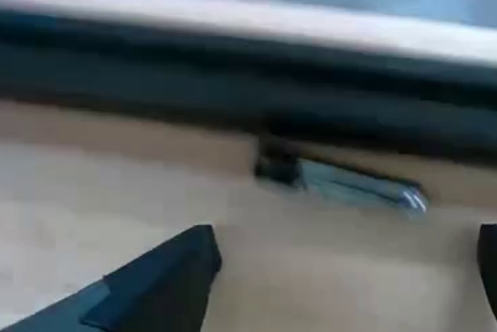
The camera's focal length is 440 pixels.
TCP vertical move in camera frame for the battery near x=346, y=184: Up
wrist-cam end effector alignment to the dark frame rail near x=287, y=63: 0.016 meters to the left / 0.043 meters up
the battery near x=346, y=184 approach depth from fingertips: 0.006 meters
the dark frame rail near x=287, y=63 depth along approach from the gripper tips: 0.010 meters
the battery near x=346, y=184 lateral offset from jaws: 0.002 meters to the left
